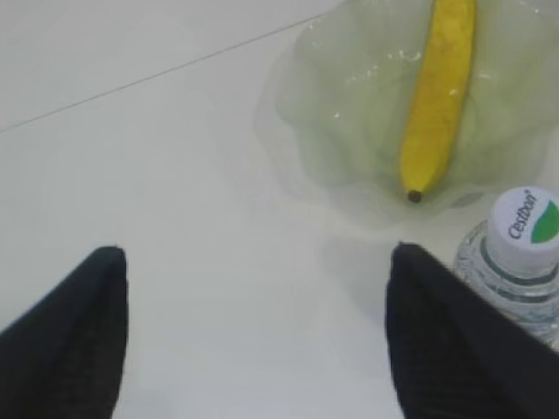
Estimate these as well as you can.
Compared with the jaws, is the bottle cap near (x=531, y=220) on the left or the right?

right

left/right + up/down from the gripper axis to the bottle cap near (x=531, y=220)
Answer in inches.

right by 4.6 / down by 2.2

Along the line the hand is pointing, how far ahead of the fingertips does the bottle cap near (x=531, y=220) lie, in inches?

5.0

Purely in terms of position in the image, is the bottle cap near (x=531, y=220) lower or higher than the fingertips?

higher

